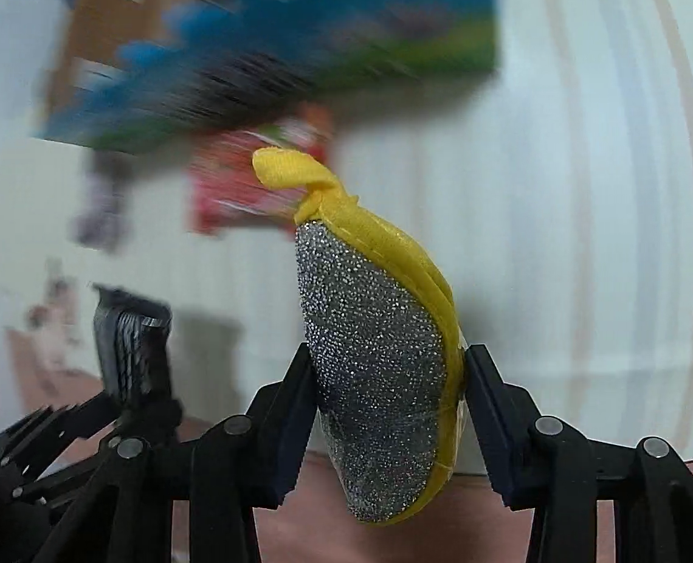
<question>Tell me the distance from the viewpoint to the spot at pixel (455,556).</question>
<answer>21.6 centimetres</answer>
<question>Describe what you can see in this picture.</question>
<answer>Black gripper fingers are holding a glittery silver object with yellow trim above a pale striped surface, with a blurry blue box, a red packet and a few other things nearby.</answer>
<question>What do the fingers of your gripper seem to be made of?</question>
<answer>They look like they are made of black plastic.</answer>
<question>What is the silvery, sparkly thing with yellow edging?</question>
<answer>Probably a scrubbing sponge</answer>
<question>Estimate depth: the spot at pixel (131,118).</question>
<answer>21.6 centimetres</answer>
